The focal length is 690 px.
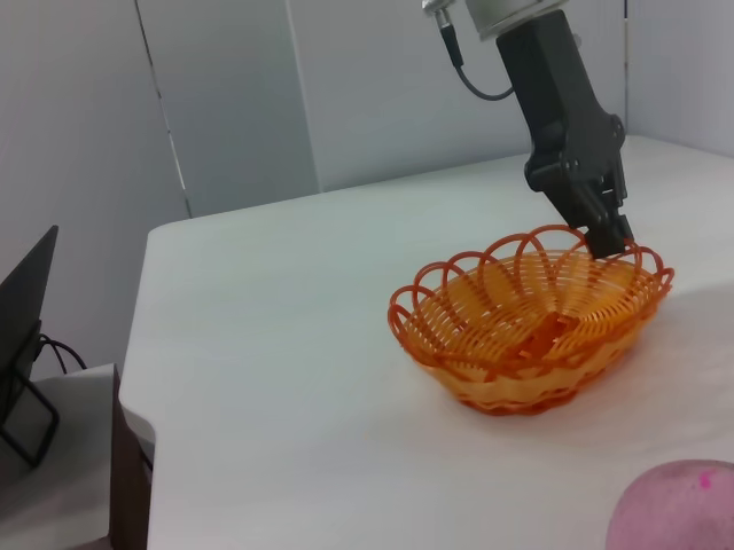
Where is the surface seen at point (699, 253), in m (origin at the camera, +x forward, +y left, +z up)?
(0.498, -0.231, 0.016)

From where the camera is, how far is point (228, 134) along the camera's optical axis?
3.583ft

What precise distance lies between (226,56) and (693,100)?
655mm

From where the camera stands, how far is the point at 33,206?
1097 mm

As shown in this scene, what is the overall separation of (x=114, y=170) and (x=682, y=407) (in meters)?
0.972

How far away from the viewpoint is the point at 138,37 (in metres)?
1.037

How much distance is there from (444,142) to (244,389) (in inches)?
19.65

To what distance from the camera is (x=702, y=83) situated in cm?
72.4

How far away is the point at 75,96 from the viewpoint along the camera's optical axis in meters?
1.051

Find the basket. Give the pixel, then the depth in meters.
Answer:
(532, 320), 0.404 meters

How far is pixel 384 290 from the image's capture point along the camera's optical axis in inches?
20.39

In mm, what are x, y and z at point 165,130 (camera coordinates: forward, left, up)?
(1089, 324, 229)

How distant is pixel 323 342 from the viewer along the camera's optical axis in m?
0.454

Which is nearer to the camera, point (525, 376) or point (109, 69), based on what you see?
point (525, 376)

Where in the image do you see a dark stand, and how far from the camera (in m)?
[30,332], 0.873 m

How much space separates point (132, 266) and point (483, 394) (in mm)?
940

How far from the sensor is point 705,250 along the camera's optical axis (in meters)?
0.501

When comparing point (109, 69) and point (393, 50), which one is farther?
point (109, 69)
